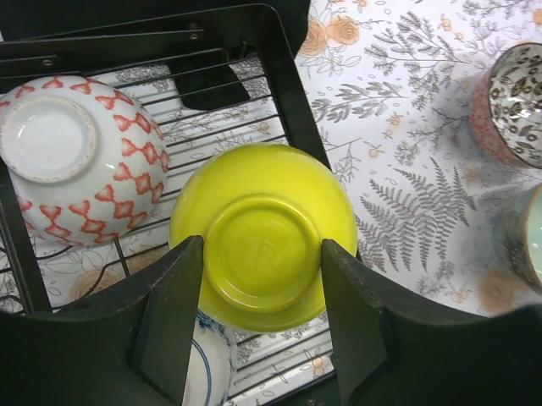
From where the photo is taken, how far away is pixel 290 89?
0.798 feet

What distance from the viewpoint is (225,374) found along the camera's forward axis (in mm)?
210

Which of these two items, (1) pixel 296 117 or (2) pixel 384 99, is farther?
(2) pixel 384 99

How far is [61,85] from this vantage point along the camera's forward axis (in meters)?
0.194

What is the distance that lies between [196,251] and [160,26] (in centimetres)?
16.7

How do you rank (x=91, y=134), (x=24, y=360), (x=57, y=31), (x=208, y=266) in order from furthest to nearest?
(x=57, y=31) > (x=91, y=134) > (x=208, y=266) > (x=24, y=360)

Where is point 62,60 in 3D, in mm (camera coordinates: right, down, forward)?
(-130, -94, 211)

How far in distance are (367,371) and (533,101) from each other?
1.261ft

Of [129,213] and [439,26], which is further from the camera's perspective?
[439,26]

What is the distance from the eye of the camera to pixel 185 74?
267mm

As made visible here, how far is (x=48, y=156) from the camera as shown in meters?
0.177

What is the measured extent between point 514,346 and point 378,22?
36.4 centimetres

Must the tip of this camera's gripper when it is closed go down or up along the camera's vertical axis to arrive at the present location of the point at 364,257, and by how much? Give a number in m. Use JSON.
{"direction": "down", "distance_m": 0.029}

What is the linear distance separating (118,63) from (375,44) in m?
0.239

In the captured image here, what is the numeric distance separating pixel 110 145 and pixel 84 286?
0.121m

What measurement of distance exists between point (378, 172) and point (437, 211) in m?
0.071

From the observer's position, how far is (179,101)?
27.9 cm

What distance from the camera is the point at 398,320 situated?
0.061 metres

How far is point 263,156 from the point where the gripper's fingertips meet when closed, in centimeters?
4.7

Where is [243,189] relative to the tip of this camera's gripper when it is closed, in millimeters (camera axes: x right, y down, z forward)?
(-8, -25, 4)

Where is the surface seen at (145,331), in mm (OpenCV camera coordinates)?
(-29, 30, 79)

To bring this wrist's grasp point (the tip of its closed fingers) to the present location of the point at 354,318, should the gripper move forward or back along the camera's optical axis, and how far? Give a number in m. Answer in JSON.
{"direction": "back", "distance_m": 0.059}

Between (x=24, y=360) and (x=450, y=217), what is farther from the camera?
(x=450, y=217)

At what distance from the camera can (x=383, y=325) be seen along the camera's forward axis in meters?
0.068

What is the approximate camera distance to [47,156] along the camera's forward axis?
0.580 feet

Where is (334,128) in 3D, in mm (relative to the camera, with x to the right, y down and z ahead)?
(65, -72, 307)

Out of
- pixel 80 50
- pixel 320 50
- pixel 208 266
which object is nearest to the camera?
pixel 208 266
